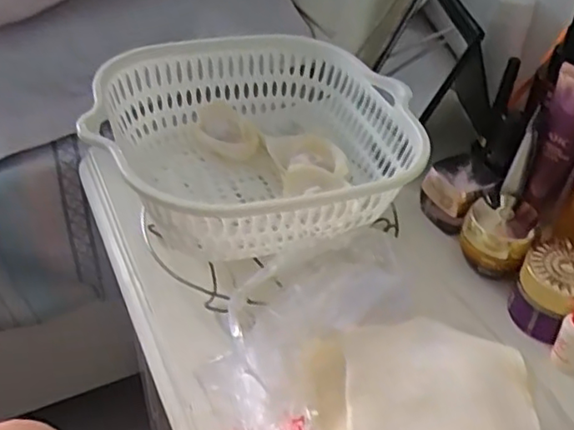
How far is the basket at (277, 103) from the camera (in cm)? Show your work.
Endpoints: (80, 139), (410, 92)
Real span: about 24.5 cm
Span in pixels = sqrt((410 - 80)^2 + (139 - 92)^2) = 333 px
Focal length: about 640 px
Distance from the camera = focal length * real span / span in pixels = 640 * 24.5 / 333 = 47.1 cm
